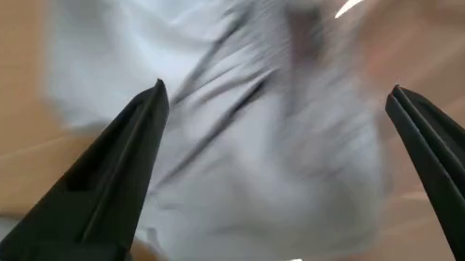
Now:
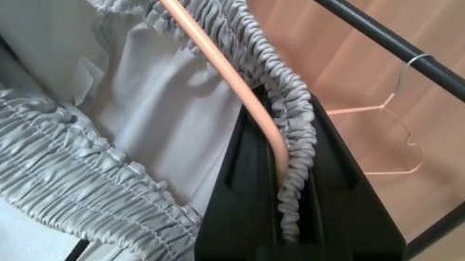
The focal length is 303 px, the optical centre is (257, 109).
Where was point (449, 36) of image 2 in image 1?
out of view
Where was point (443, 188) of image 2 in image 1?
out of view
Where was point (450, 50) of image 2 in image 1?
out of view
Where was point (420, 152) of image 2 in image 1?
out of view
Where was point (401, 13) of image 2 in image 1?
out of view
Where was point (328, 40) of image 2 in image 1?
out of view
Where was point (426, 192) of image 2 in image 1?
out of view
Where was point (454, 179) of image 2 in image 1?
out of view
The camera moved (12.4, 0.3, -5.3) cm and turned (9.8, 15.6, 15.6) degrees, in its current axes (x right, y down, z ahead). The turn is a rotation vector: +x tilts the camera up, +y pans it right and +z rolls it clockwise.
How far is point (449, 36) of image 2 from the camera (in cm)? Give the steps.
Match in image 1: out of view, so can't triangulate
Depth ~ 47.2 cm
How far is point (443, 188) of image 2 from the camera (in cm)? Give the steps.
Match in image 1: out of view, so can't triangulate
Depth ~ 59.0 cm
